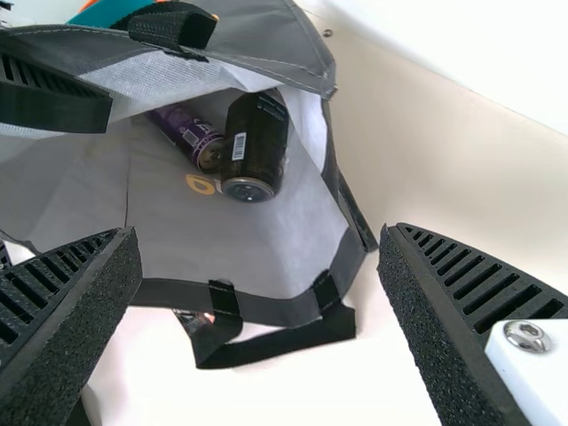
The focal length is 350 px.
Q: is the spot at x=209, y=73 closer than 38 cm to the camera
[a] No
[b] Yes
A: [b]
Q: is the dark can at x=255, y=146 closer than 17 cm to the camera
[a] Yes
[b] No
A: [b]
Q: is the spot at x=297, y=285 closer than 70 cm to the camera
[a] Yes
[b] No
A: [a]
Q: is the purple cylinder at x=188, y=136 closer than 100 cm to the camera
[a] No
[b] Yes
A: [b]
